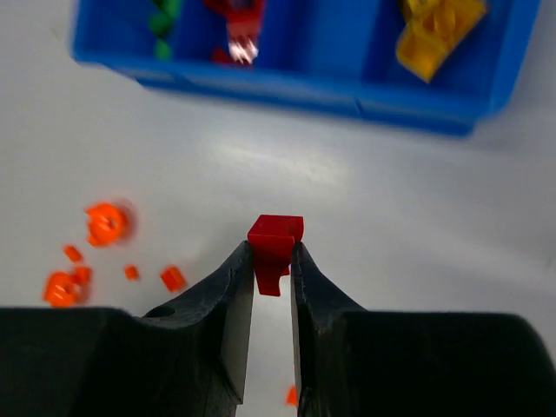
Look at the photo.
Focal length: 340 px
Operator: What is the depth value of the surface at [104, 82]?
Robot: 380 mm.
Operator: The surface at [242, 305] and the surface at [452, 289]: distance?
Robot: 229 mm.
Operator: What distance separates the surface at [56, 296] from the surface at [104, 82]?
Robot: 252 mm.
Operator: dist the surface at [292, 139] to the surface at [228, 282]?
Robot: 230 mm.
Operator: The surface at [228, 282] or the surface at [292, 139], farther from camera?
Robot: The surface at [292, 139].
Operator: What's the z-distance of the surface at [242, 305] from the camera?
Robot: 96 mm.
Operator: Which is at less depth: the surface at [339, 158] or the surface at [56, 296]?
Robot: The surface at [339, 158].
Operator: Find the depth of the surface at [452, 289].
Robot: 269 mm.
